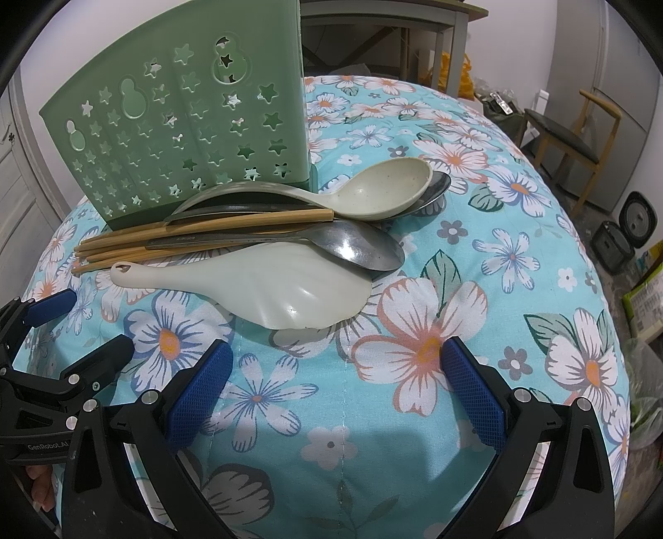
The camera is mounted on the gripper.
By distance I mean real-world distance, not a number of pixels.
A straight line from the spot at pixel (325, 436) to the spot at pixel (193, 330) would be 8.0 centimeters long.
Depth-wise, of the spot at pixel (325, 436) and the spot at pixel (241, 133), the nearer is the spot at pixel (325, 436).
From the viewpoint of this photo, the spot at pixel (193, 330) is 10.9 centimeters away.
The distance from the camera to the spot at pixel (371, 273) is 12.5 centimeters.
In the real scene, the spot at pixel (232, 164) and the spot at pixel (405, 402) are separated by 15.1 centimeters, point to point.
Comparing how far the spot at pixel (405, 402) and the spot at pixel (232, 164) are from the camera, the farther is the spot at pixel (232, 164).
